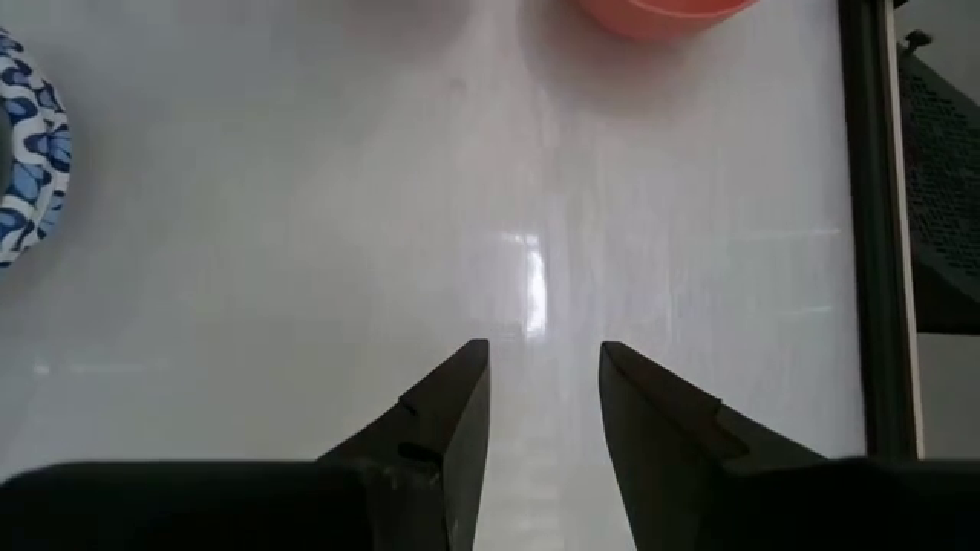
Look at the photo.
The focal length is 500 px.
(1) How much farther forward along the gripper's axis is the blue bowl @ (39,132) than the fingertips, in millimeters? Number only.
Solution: 185
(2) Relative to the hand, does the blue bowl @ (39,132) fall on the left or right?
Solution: left
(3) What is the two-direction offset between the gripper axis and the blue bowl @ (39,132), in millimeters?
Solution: 262 to the left, 36 up
